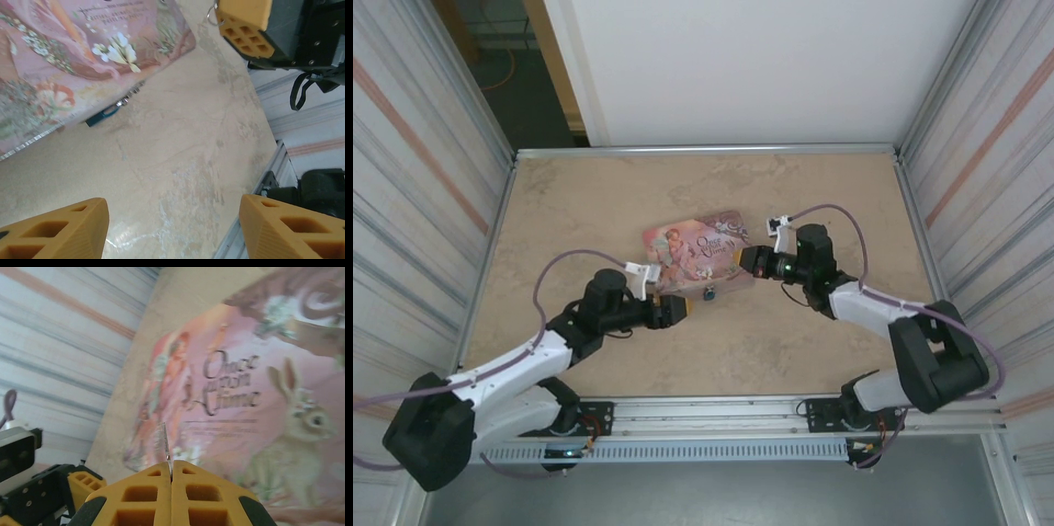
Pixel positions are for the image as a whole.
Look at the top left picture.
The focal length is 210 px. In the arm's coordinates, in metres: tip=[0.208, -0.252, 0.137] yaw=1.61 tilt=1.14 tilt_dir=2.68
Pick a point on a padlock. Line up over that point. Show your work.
Padlock: at (102, 116)
Where the gripper would land: (62, 216)
Gap right in the picture ≈ 0.003 m
Gap up in the picture ≈ 0.083 m
Picture right, in the arm's axes = (cos(yaw), sin(yaw)) = (cos(1.61), sin(1.61)) = (-0.039, 0.999)
Picture up, in the arm's axes = (-sin(yaw), cos(yaw)) = (-0.999, -0.039)
Move = gap right · picture right + gap up · picture up = 0.003 · (-0.039, 0.999) + 0.083 · (-0.999, -0.039) = (-0.083, 0.000) m
New position = tip + move = (0.208, -0.252) + (-0.083, 0.000) = (0.125, -0.252) m
Length of the move = √((-0.083)² + 0.000²) = 0.083 m
Lined up already (within 0.02 m)? 0.083 ≥ 0.02, so no
